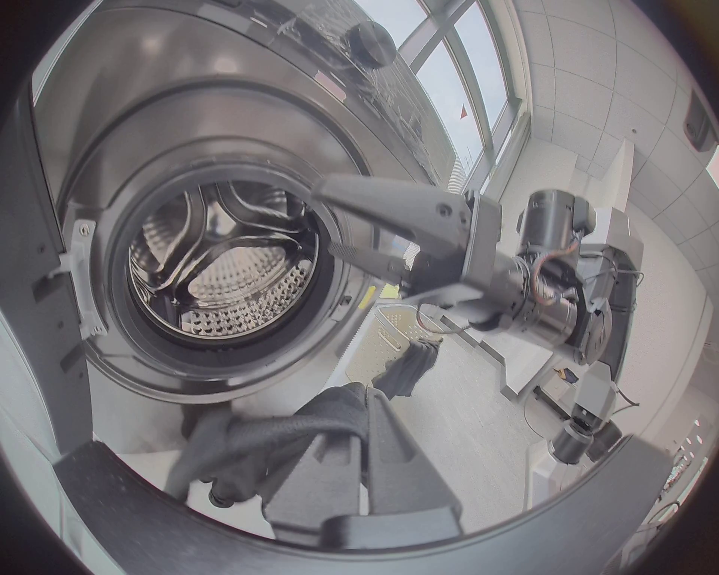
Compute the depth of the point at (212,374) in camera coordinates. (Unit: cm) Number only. 24.5
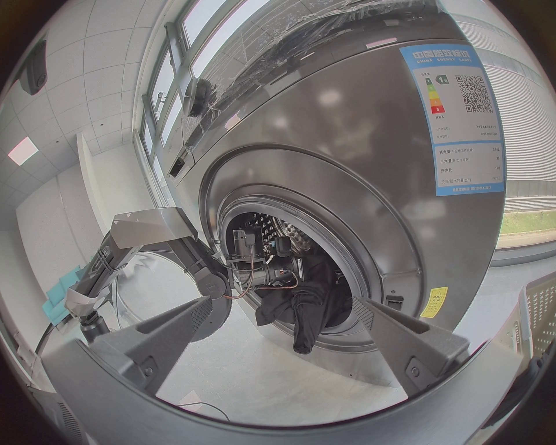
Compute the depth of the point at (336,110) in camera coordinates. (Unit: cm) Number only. 9.4
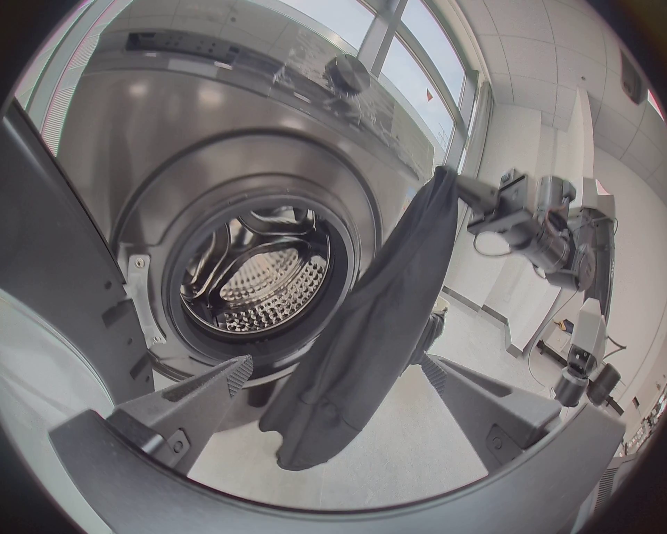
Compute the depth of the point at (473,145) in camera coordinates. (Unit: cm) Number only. 151.2
